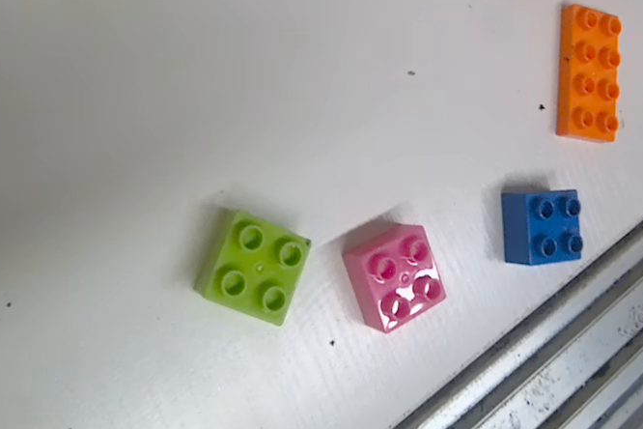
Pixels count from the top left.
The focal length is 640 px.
If the pink brick at (399, 286) is nudged a bit to the left in the camera view, does the horizontal gap between it and the small orange brick at (592, 29) shrink?
no
Which way would a fan aimed from the pink brick at (399, 286) at the small orange brick at (592, 29) push the air, left or right as seen by the camera?
right
